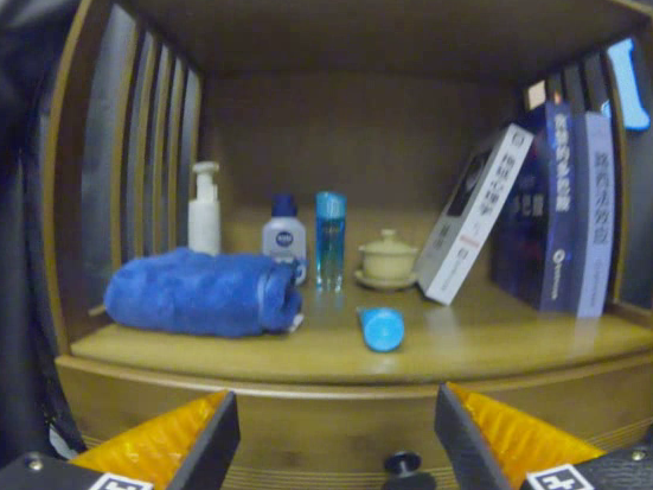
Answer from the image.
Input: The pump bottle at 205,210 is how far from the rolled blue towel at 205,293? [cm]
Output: around 21.7 cm
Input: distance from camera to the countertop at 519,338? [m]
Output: around 0.310 m
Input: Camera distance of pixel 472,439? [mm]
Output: around 99 mm
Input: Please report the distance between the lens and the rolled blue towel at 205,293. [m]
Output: around 0.303 m
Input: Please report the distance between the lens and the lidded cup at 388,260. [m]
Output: around 0.494 m
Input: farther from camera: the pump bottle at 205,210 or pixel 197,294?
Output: the pump bottle at 205,210
